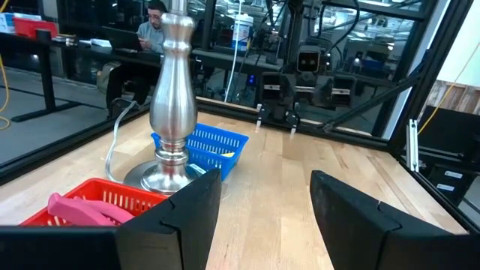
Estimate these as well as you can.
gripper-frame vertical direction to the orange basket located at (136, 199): down
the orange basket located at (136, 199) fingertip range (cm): 22
